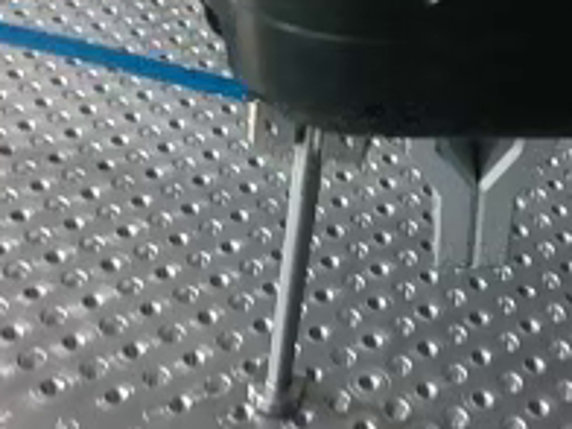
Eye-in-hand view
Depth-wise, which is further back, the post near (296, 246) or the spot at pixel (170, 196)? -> spot at pixel (170, 196)
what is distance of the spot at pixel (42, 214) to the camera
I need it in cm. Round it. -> 36
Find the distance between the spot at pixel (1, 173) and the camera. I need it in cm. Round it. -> 38
